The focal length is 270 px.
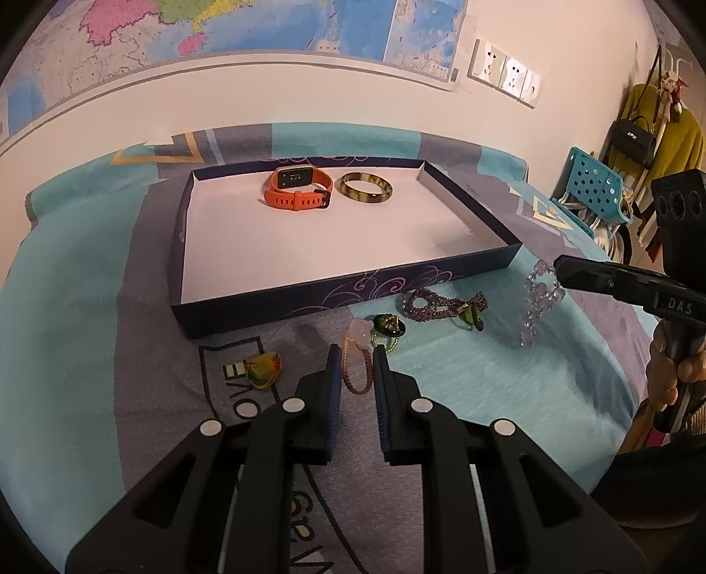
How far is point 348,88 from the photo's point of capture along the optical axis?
329 millimetres

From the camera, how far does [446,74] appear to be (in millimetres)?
351

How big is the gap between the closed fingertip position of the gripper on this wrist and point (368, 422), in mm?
40

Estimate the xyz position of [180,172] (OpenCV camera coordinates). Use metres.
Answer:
(-0.243, -0.156, 0.297)

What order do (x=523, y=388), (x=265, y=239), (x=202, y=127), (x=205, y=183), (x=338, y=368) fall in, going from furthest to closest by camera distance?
(x=202, y=127) > (x=205, y=183) > (x=265, y=239) > (x=523, y=388) > (x=338, y=368)

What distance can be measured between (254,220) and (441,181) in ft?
0.776

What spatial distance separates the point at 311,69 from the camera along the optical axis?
0.288m

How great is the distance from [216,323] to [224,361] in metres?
0.023

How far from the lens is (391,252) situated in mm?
233

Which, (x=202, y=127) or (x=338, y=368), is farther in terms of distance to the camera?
(x=202, y=127)

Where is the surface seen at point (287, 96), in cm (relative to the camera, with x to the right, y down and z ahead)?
(-9.5, -26.6, 30.6)

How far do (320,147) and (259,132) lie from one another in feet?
0.310

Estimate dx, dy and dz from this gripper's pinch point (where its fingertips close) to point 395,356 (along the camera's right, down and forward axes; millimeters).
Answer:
(25, 10, 34)

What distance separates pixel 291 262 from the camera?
0.203 m

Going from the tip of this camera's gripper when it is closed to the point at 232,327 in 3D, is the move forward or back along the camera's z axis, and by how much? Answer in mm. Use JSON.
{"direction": "forward", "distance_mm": 21}

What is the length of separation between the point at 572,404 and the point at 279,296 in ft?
0.776

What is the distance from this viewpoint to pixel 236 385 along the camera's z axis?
13.2 centimetres

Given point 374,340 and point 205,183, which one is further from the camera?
point 205,183

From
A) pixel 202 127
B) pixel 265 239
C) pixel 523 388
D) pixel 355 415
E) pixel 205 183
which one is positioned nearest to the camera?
pixel 355 415

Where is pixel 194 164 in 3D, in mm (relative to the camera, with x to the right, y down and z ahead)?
(-223, -167, 301)

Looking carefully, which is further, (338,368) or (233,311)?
(233,311)

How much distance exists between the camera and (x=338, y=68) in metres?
0.300

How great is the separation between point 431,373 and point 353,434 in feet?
0.208

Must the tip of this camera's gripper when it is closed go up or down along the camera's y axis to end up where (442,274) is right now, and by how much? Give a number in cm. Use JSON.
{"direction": "up", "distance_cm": 4.3}

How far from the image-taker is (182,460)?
50 millimetres

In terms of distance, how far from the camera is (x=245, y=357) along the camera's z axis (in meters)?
0.145

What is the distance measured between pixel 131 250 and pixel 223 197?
111 millimetres
